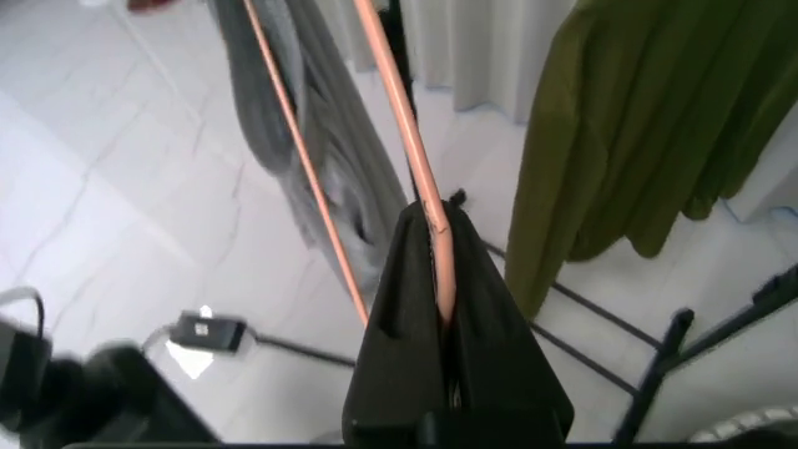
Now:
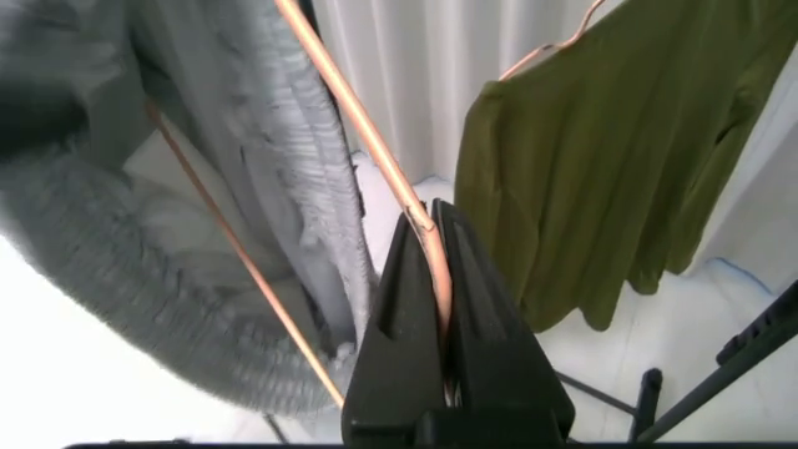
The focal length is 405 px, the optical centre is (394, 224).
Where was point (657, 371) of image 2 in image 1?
[690, 311]
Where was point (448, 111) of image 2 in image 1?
[511, 29]
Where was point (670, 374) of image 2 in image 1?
[701, 313]
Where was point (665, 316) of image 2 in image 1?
[710, 259]
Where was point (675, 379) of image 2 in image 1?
[705, 318]
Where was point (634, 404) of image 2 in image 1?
[660, 339]
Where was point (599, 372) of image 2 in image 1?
[630, 305]
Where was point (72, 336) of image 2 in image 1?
[147, 225]
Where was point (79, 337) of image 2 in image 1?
[152, 227]
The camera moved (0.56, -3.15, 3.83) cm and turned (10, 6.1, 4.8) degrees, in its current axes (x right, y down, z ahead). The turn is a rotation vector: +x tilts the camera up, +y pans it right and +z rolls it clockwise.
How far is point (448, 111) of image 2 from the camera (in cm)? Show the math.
In image 1: (511, 29)
Lens distortion: small
Corrected for the turn = (511, 29) rotated by (-10, -6.1, -4.8) degrees = (447, 107)
Parallax in y = 107 − 111 = -4 px, too small to triangulate
Depth ≈ 138.3 cm
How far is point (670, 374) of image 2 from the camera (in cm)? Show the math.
In image 1: (701, 313)
Lens distortion: small
Corrected for the turn = (701, 313) rotated by (-10, -6.1, -4.8) degrees = (659, 357)
Parallax in y = 357 − 374 = -17 px
Pixels from centre = 357 − 224 = 133 px
Depth = (focal length × move down − pixels from centre × move ahead) ÷ parallax = (405 × (-3.15) − 133 × 3.83) ÷ (-17) = (-1275.75 − 509.39) ÷ (-17) = -1785.14 ÷ (-17) = 105.0 cm
